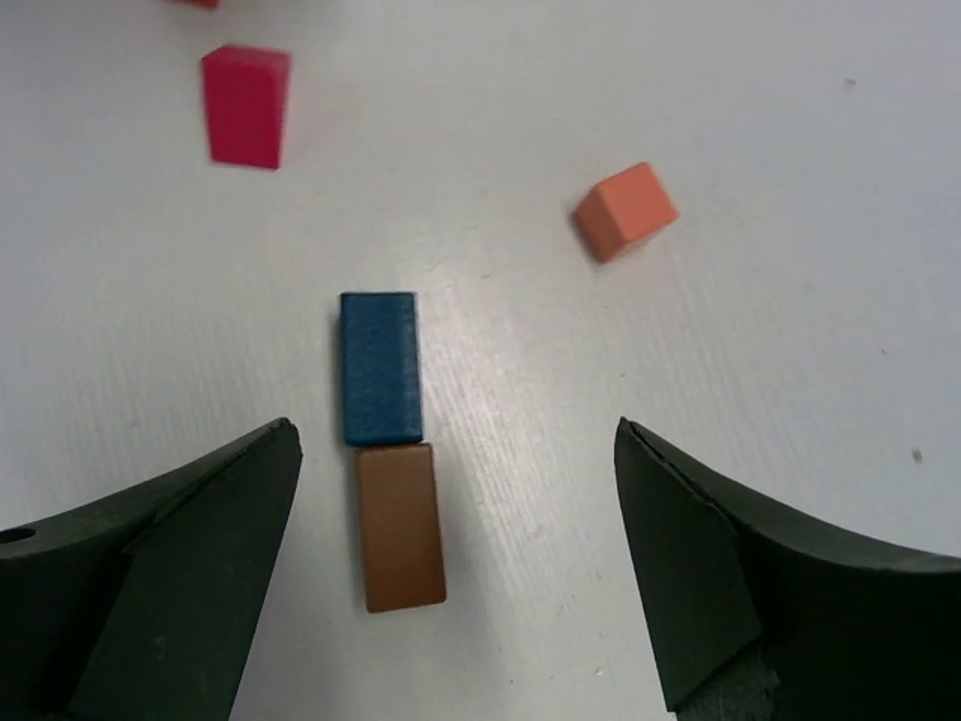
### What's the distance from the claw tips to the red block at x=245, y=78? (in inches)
7.2

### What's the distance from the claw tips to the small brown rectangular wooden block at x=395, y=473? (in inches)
3.1

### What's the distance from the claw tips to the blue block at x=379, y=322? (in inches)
3.6

